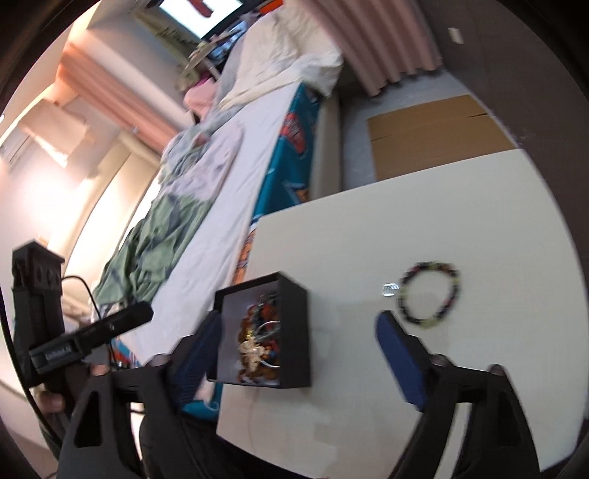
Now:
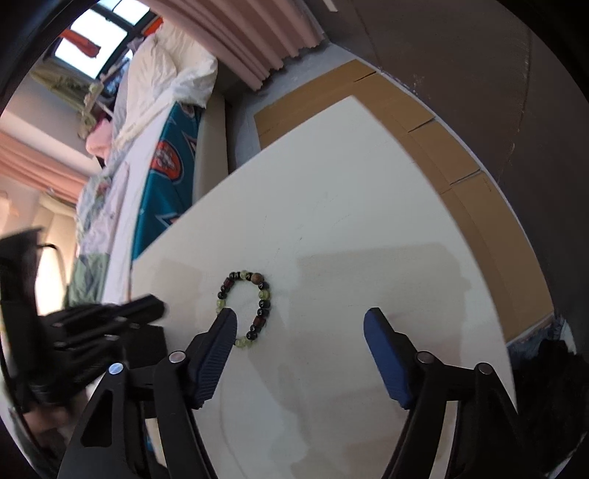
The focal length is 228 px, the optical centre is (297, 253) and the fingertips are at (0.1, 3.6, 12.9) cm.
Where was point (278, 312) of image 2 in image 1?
[469, 300]
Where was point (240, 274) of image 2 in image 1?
[429, 264]
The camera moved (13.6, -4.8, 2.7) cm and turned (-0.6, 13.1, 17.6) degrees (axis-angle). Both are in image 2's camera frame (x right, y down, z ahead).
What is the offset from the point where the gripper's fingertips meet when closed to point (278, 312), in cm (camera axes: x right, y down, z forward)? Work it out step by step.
In image 1: (469, 300)
Lens distortion: too large to triangulate
Estimated depth: about 16.8 cm
Right of the camera = (x - centre x) * depth / focal length = (278 - 297) * 16.8 / 228 = -1.4 cm
Down from the camera = (y - centre y) * depth / focal length = (312 - 253) * 16.8 / 228 = 4.3 cm
From the fingertips = (right, down, depth) - fingertips = (-1.4, 4.3, 16.8) - (0.1, 3.6, 12.9) = (-1.5, 0.7, 3.9) cm
Between the fingers? no
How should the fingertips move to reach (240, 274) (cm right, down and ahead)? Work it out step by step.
In image 1: (429, 264)
Lens distortion: too large to triangulate
Estimated depth: about 19.2 cm
Right of the camera: about -5.0 cm
Down from the camera: about 1.8 cm
From the fingertips = (right, down, depth) - fingertips = (-5.0, 1.8, 19.2) - (0.1, 3.6, 12.9) = (-5.1, -1.8, 6.3) cm
Between the fingers? no
